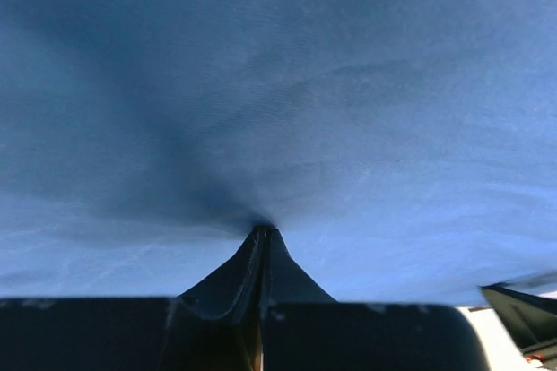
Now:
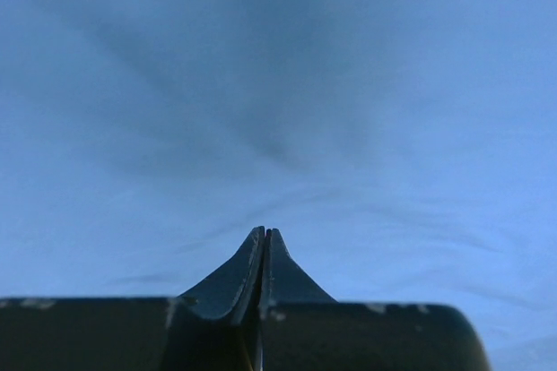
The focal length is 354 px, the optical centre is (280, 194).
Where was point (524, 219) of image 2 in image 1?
out of view
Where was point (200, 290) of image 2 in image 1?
on the gripper
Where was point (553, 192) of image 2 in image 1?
out of view
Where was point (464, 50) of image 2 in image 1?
out of view
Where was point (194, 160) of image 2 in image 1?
out of view
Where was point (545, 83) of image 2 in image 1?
out of view
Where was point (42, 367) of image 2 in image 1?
on the gripper
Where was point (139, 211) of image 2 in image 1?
out of view
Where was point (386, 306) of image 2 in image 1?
on the gripper
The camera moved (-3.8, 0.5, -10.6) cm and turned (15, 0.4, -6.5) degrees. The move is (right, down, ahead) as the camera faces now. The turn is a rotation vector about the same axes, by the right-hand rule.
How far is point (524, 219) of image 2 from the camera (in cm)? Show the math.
In image 1: out of view, so can't triangulate
Depth ≈ 20.8 cm
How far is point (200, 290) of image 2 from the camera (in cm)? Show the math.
In image 1: it moves with the camera, so can't triangulate
Depth ≈ 8.2 cm
